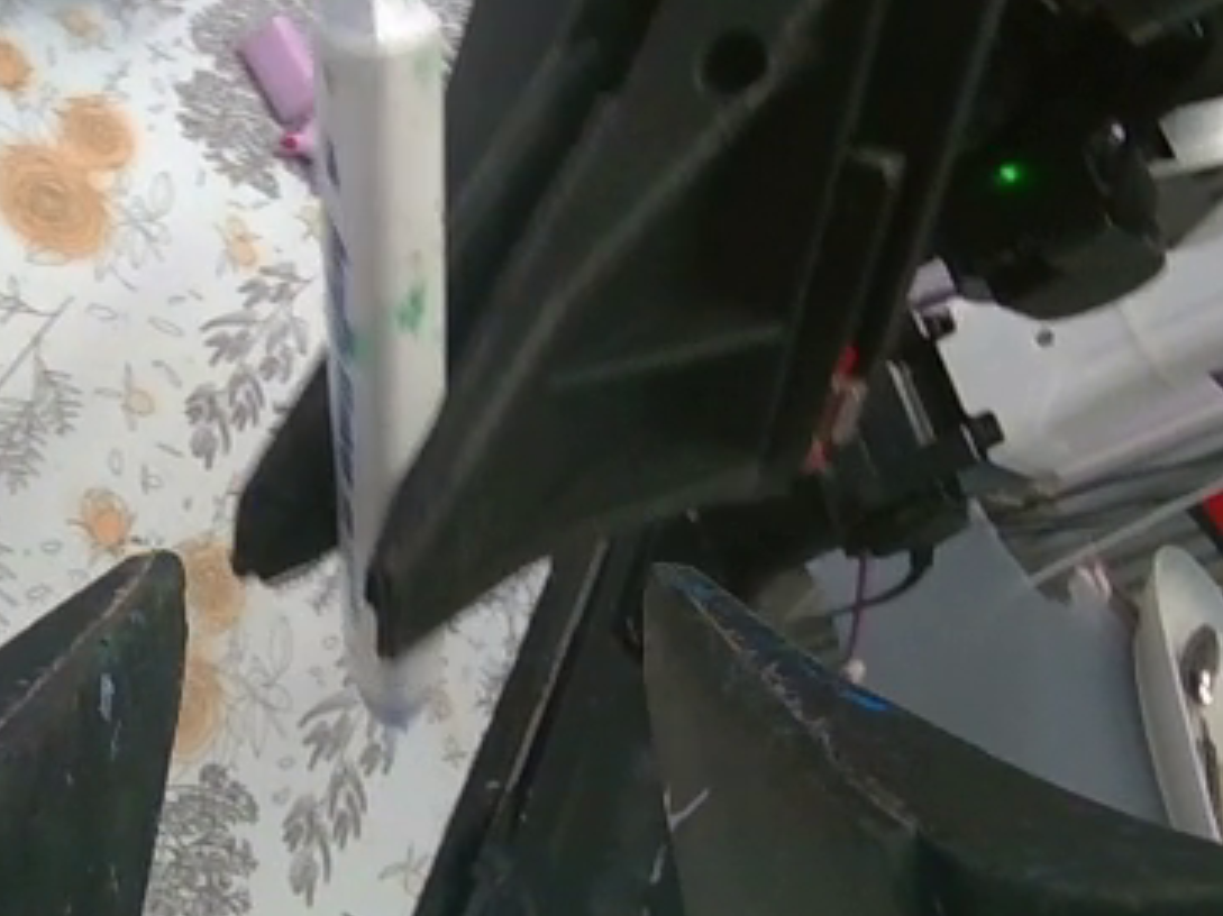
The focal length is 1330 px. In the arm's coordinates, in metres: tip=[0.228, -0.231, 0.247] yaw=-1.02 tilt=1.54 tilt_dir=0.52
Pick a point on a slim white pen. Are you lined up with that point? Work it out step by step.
Slim white pen: pixel (375, 42)
Going straight down, the gripper lands at: (409, 586)
Error right in the image ≈ -0.038 m
Error up in the image ≈ 0.024 m
Image right, in the arm's axes = (cos(yaw), sin(yaw)) = (cos(-1.02), sin(-1.02)) = (0.523, -0.852)
Image up, in the arm's axes = (-sin(yaw), cos(yaw)) = (0.852, 0.523)
Move = error right * image right + error up * image up = -0.038 * (0.523, -0.852) + 0.024 * (0.852, 0.523) = (0.001, 0.045) m
New position = tip + move = (0.228, -0.231) + (0.001, 0.045) = (0.229, -0.186) m
Distance to move = sqrt(0.001^2 + 0.045^2) = 0.045 m
Lined up (within 0.02 m)? 0.045 >= 0.02, so no
